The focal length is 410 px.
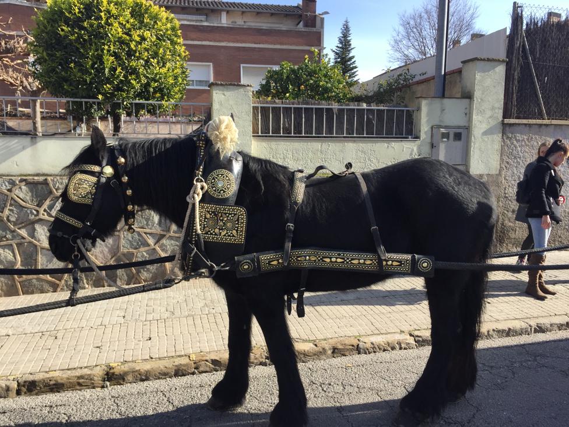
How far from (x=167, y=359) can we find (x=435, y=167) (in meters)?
2.65

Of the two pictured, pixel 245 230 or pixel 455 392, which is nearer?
pixel 245 230

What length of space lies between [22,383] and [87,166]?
6.71ft

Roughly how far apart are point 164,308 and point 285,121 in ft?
10.3

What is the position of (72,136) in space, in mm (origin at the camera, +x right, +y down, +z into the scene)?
(-2769, -1009, 5391)

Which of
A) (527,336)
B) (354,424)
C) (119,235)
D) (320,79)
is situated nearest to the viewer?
(354,424)

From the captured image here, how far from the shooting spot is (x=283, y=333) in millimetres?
2449

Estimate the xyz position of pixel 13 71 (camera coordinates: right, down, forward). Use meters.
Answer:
(-7.53, -3.95, 11.47)

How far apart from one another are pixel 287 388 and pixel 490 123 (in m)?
5.83

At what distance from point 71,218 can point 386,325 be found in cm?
314

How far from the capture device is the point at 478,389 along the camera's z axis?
125 inches

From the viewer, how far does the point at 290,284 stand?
254 centimetres

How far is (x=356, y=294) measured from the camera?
5191mm

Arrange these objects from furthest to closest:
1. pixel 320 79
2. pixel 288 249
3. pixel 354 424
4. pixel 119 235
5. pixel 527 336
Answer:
pixel 320 79
pixel 119 235
pixel 527 336
pixel 354 424
pixel 288 249

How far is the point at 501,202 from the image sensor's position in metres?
6.87

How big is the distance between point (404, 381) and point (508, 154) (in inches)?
196

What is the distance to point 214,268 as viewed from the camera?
2.28m

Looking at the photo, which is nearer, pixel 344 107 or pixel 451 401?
pixel 451 401

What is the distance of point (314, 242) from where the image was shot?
2436 mm

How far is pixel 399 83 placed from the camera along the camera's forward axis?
817cm

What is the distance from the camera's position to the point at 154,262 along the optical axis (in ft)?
9.16

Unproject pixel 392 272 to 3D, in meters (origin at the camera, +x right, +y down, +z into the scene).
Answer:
(0.65, 0.36, 2.48)

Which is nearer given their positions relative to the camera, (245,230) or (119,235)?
(245,230)
